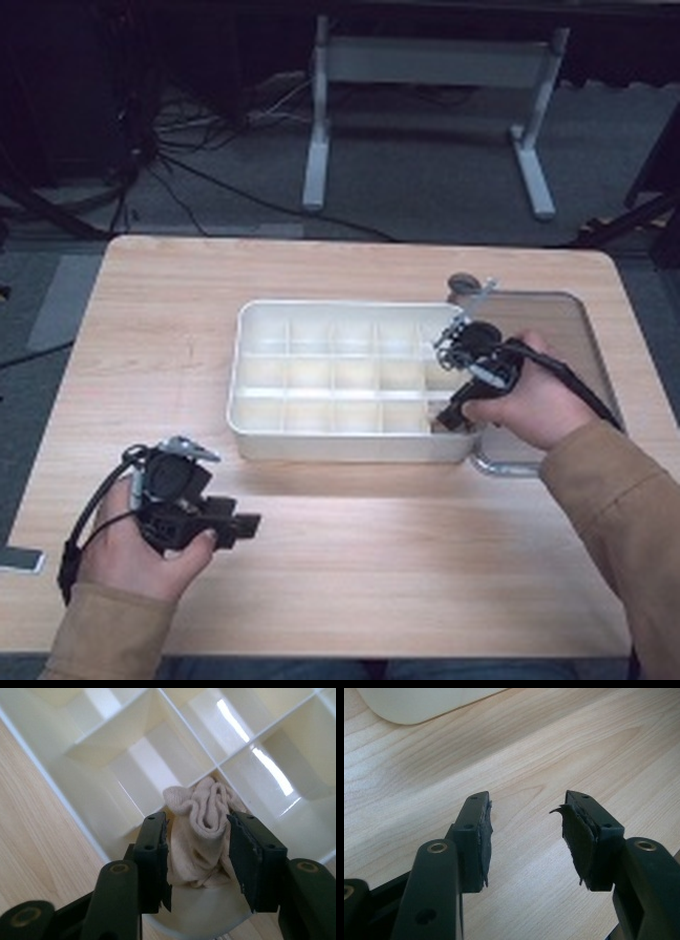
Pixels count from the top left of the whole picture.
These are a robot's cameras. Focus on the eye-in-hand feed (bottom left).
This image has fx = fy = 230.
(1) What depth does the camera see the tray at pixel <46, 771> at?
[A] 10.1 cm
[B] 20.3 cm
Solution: [A]
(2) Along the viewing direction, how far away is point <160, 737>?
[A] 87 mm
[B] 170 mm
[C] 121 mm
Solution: [B]
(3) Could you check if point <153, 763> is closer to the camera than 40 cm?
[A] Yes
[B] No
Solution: [A]
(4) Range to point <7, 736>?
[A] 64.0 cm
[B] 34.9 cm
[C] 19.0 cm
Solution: [C]
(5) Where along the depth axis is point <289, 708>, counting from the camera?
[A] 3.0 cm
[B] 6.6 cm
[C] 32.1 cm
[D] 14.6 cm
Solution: [D]
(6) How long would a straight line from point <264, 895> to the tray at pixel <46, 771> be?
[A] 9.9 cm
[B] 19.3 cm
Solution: [A]
